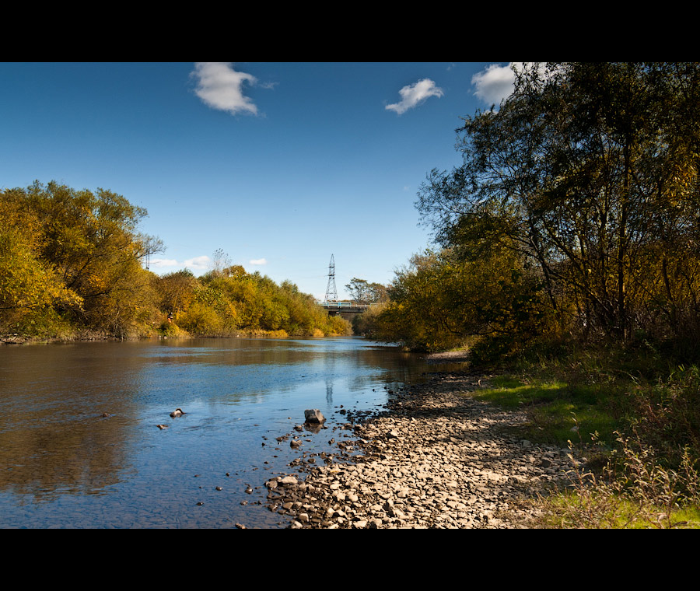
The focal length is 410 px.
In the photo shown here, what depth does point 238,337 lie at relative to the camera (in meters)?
77.4

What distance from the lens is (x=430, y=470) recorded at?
799 centimetres

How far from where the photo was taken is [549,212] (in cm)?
1695

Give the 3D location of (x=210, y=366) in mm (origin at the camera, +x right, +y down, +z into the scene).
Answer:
(-8924, 4549, 26484)

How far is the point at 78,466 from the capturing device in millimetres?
8352

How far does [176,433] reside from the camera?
11.1 metres

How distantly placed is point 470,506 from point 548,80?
15.9 meters

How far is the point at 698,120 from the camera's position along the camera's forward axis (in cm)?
1061

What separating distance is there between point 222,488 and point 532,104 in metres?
17.4

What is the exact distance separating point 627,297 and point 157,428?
638 inches

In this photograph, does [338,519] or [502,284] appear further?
[502,284]

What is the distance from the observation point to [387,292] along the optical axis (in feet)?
147

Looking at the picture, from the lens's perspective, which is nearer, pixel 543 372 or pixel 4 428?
pixel 4 428

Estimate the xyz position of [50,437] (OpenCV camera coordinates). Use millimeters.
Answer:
(-7389, 3498, 10211)

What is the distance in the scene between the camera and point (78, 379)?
18859mm

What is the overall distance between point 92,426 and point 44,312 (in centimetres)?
3565

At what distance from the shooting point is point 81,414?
12.6 metres

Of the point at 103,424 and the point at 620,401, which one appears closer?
the point at 620,401

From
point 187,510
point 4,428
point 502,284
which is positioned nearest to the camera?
point 187,510

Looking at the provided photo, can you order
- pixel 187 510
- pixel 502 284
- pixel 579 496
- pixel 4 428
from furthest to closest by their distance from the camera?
1. pixel 502 284
2. pixel 4 428
3. pixel 187 510
4. pixel 579 496

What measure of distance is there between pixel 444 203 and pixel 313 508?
18044mm

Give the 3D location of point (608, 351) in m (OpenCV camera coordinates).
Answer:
(9.03, 1.97, 14.47)

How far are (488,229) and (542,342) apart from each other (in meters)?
5.99
